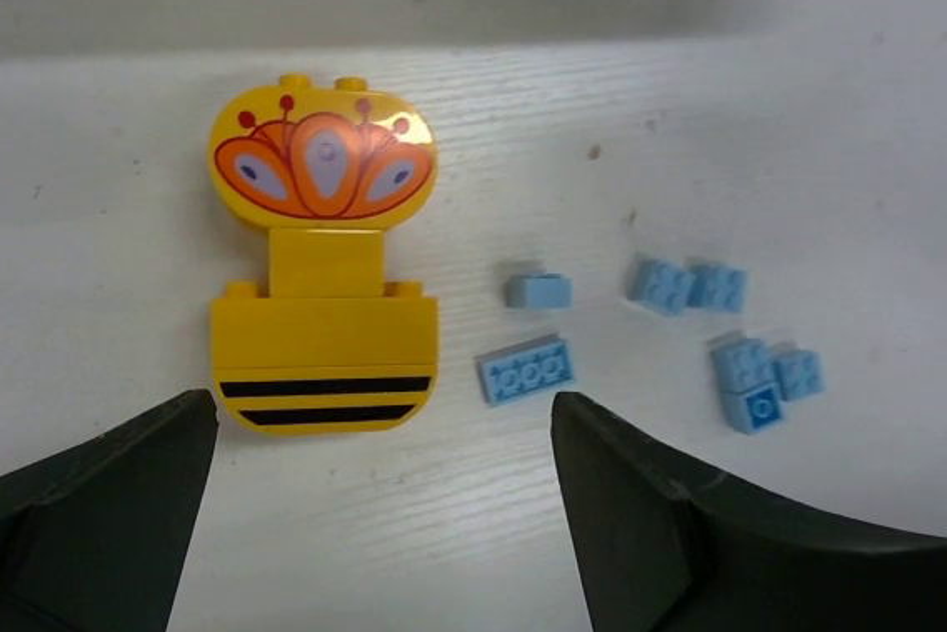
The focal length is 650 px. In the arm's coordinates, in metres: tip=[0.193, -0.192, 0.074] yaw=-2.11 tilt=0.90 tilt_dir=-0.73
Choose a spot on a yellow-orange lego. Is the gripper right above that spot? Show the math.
Yellow-orange lego: pixel (325, 354)
Spot straight below the gripper: (368, 391)
Error right in the picture ≈ -0.011 m
Error up in the picture ≈ 0.011 m
Picture right, in the arm's axes = (cos(yaw), sin(yaw)) = (cos(-2.11), sin(-2.11)) = (-0.513, -0.858)
Picture up, in the arm's axes = (-sin(yaw), cos(yaw)) = (0.858, -0.513)
Move = error right * picture right + error up * picture up = -0.011 * (-0.513, -0.858) + 0.011 * (0.858, -0.513) = (0.015, 0.004) m
Goal = tip + move = (0.193, -0.192) + (0.015, 0.004) = (0.208, -0.188) m
Length of the move = sqrt(0.015^2 + 0.004^2) = 0.016 m
Lined up (within 0.02 m)? 0.016 < 0.02, so yes
